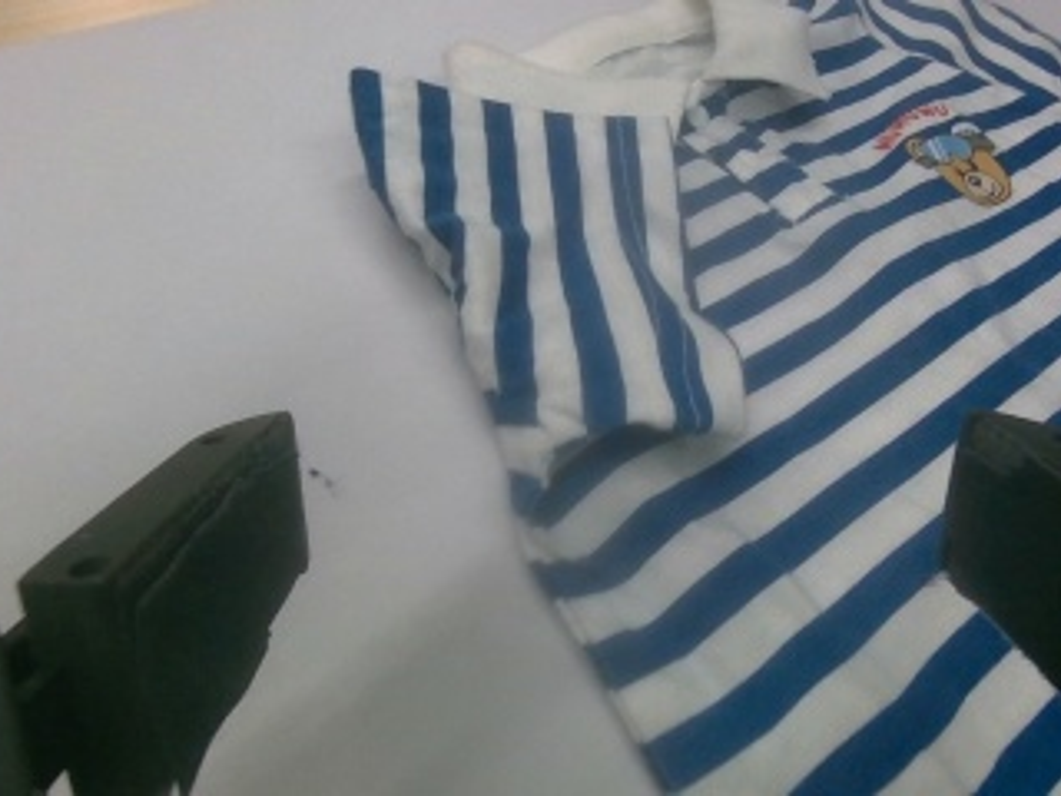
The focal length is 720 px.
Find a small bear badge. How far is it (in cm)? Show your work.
Pixel: (959, 154)
Endpoints: (935, 137), (1009, 188)
Size in pixels = sqrt((1009 - 935)^2 + (188 - 137)^2) = 90 px
Real size: about 3.0 cm
Distance from the camera = focal length * real size / size in pixels = 720 * 3.0 / 90 = 24.0 cm
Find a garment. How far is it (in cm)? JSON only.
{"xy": [794, 237], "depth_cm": 21.0}
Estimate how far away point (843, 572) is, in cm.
15.0
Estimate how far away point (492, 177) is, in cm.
19.7
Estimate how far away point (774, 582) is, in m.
0.144
